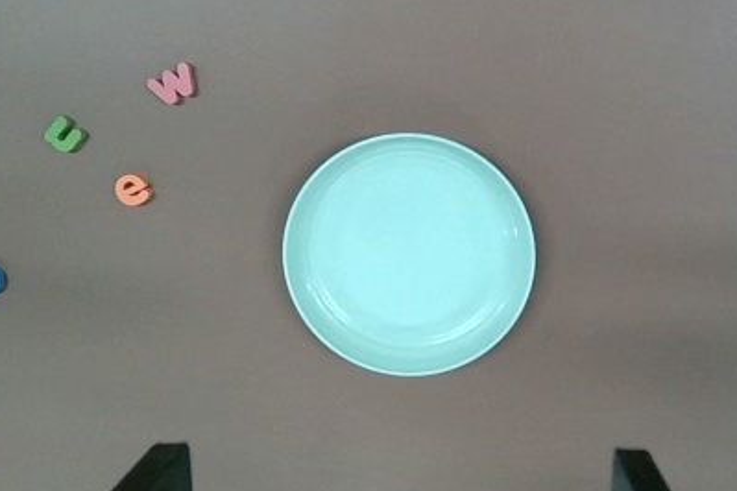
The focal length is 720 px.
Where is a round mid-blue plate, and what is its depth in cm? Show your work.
Pixel: (407, 239)
Endpoints: (283, 254), (534, 254)
Span in pixels = 534 - 283 = 251 px
Actual span ≈ 19.7 cm
Distance = focal length * actual span / span in pixels = 720 * 19.7 / 251 = 56.5 cm
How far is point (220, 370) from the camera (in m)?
0.608
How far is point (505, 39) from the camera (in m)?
0.549
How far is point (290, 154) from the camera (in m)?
0.569
